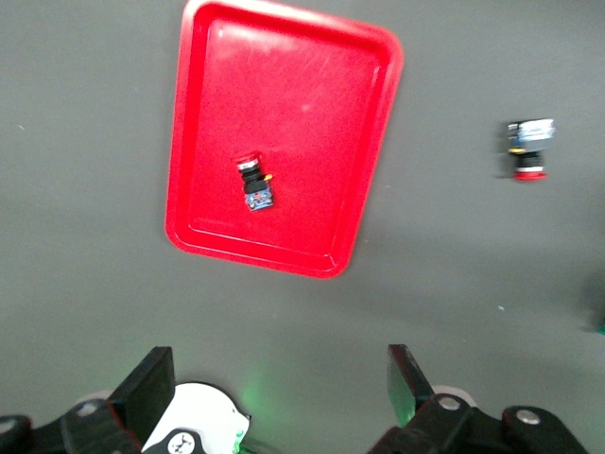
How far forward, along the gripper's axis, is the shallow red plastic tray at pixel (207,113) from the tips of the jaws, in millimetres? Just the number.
344
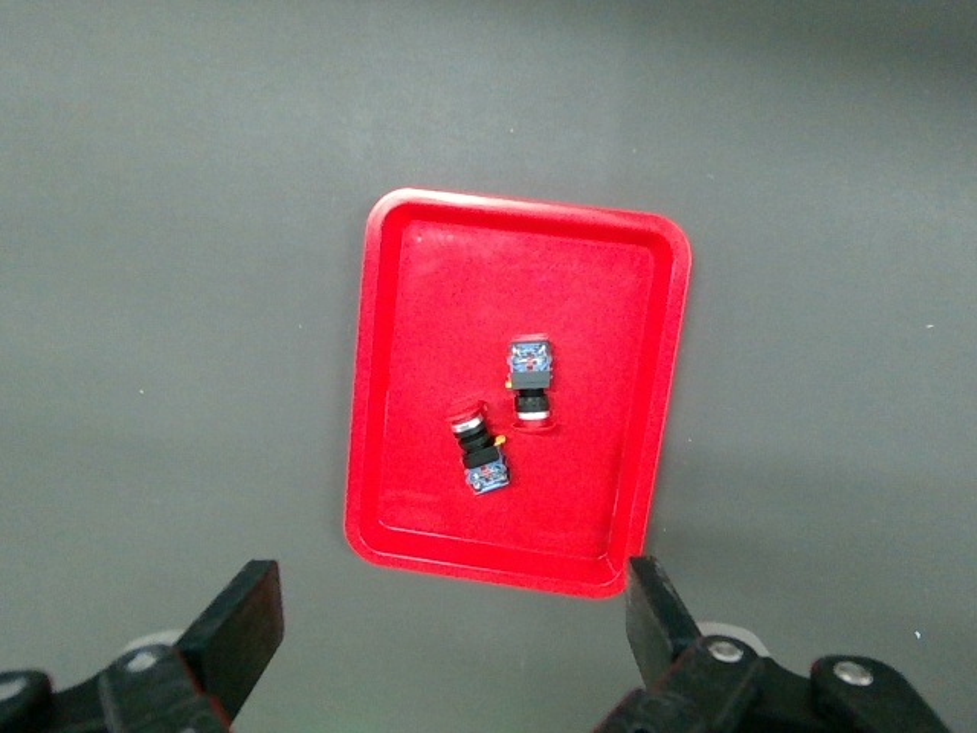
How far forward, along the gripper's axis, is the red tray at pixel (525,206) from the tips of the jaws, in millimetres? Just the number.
333
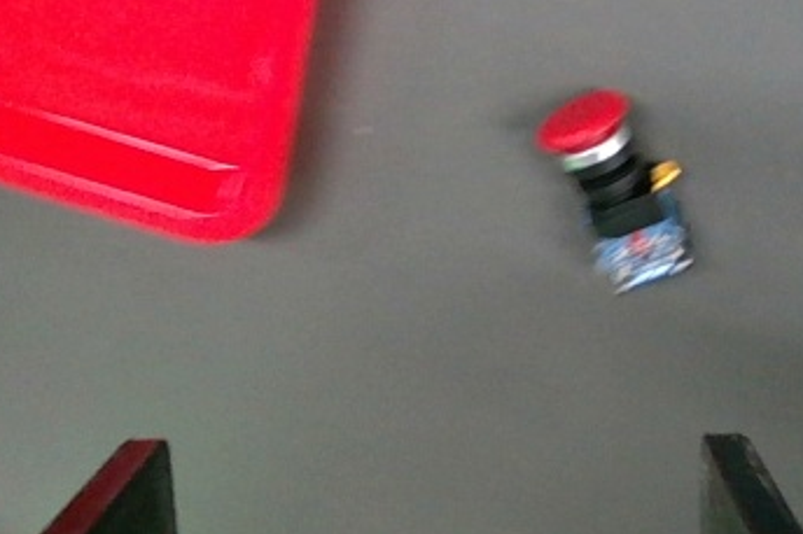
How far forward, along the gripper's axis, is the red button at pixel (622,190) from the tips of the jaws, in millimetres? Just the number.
199
